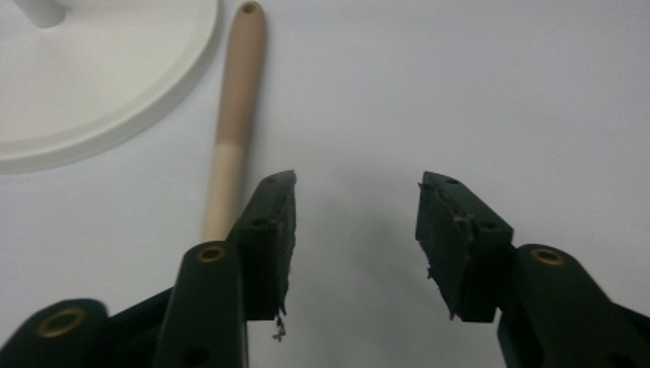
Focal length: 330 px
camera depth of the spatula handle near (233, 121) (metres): 0.17
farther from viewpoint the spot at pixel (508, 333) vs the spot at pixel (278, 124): spot at pixel (278, 124)
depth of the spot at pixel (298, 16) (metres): 0.23
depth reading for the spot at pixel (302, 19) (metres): 0.23
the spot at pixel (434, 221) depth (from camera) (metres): 0.09
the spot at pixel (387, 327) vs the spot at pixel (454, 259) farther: spot at pixel (387, 327)
